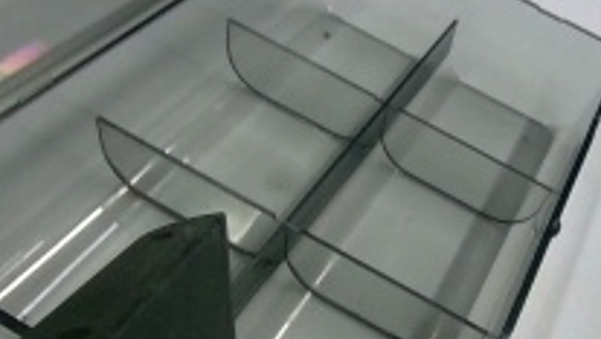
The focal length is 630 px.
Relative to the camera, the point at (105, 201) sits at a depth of 19.3 centimeters.
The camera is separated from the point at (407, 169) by 21.0 centimeters.
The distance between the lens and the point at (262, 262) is 17.5 centimeters.
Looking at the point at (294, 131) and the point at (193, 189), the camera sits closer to the point at (193, 189).
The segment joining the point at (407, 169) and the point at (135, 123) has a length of 8.6 centimeters.
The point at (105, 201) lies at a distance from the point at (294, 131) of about 6.3 centimeters.
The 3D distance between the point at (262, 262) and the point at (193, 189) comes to 3.1 centimeters.
